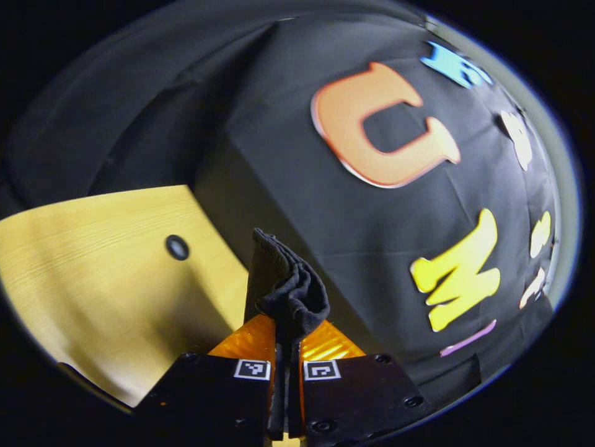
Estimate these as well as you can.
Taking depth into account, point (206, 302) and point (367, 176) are 0.413 metres apart.
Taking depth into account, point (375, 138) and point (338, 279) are 0.348 metres apart.
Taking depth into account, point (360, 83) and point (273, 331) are 0.510 metres apart.
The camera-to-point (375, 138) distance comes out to 0.352 metres.
